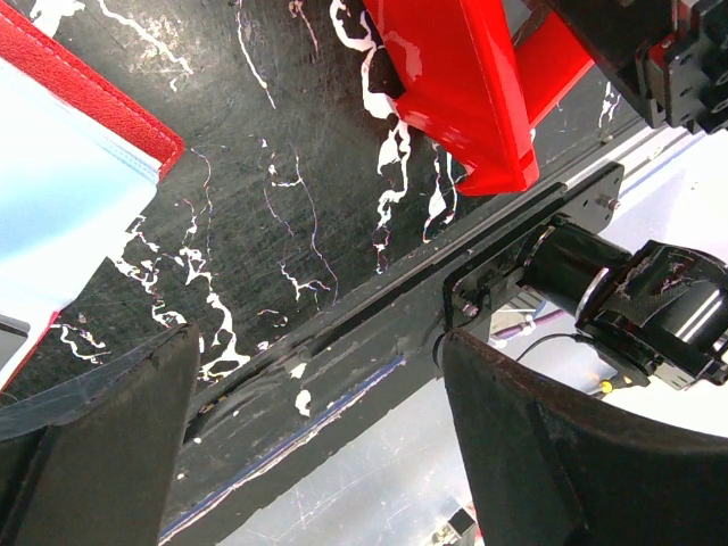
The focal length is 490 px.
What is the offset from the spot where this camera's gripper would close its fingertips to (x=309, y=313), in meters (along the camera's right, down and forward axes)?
(-0.018, 0.005, 0.140)

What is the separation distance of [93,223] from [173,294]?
59mm

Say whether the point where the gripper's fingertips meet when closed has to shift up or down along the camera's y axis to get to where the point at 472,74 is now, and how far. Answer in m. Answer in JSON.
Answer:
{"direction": "up", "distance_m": 0.087}

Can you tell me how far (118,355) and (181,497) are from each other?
137 millimetres

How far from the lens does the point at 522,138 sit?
18.6 centimetres

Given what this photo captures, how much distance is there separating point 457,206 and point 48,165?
0.24 m

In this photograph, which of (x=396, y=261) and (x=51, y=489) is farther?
(x=396, y=261)

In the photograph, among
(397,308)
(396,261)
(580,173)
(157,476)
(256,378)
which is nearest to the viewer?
(157,476)

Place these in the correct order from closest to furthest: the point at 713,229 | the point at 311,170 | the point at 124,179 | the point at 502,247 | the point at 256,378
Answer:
1. the point at 124,179
2. the point at 311,170
3. the point at 256,378
4. the point at 502,247
5. the point at 713,229

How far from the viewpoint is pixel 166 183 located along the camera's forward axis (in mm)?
192

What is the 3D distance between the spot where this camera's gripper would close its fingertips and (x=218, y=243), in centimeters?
9.7

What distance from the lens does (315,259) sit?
0.27 m

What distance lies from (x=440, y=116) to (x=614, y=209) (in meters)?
0.32

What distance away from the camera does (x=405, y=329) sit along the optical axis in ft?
1.20

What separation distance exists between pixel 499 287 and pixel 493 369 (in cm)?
29.9

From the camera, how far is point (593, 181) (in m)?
0.42

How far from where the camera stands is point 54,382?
0.21 meters

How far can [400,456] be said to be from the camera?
480mm

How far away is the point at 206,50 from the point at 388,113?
0.10 meters

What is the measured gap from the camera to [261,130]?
0.21 meters

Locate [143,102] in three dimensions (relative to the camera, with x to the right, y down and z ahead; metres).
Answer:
(-0.079, -0.061, 0.171)

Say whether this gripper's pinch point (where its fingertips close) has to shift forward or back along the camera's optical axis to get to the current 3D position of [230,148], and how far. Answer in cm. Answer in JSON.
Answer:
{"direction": "forward", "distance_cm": 5.4}

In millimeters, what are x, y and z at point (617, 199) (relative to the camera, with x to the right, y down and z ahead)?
(229, -67, 463)

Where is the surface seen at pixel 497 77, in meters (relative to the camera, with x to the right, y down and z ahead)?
(0.043, -0.063, 0.163)

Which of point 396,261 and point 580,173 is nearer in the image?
point 396,261

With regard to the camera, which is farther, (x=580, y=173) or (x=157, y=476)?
(x=580, y=173)

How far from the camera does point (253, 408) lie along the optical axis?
307mm
